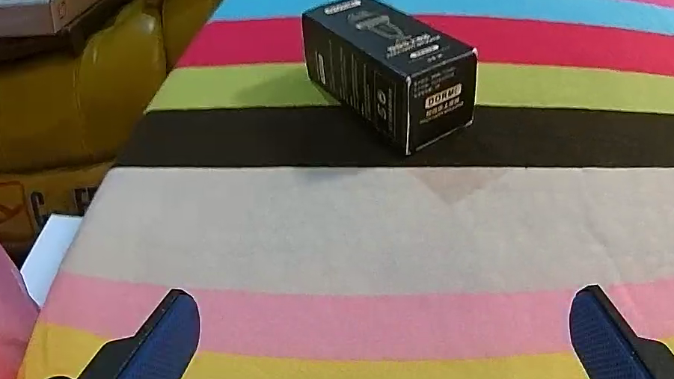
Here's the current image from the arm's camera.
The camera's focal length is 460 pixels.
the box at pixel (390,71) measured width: 5.1 cm.
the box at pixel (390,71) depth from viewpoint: 17.6 cm.
